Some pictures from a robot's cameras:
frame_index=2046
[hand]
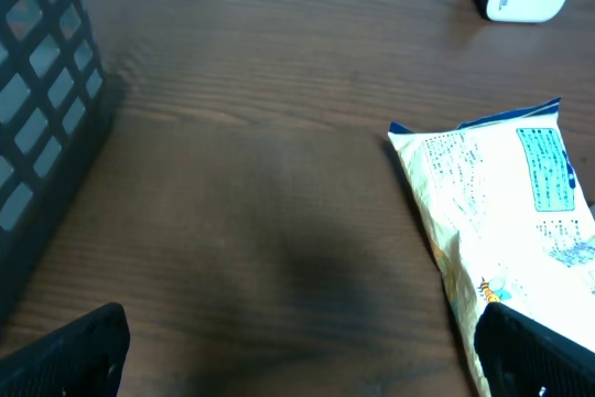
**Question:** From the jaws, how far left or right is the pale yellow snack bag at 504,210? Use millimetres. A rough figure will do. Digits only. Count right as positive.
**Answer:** 129

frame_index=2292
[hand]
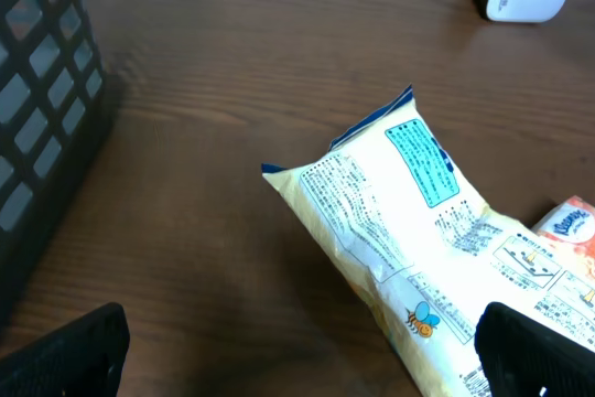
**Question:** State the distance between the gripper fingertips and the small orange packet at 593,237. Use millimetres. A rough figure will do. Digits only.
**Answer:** 227

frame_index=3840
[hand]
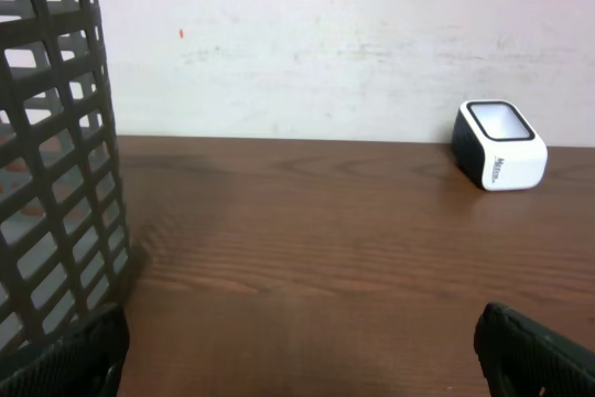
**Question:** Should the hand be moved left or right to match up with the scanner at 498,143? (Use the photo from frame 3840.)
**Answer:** right

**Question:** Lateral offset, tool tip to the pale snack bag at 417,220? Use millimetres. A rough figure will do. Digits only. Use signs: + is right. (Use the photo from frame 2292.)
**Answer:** 71

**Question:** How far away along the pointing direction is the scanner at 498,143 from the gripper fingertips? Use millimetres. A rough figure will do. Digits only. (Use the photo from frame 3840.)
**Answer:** 357

